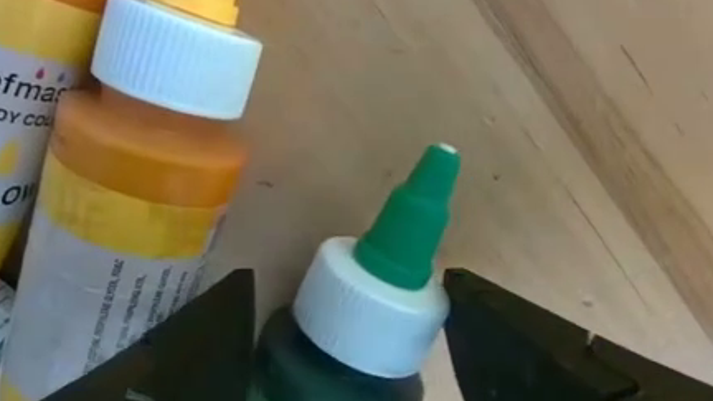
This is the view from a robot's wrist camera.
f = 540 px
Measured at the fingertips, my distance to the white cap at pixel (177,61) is 6 centimeters.
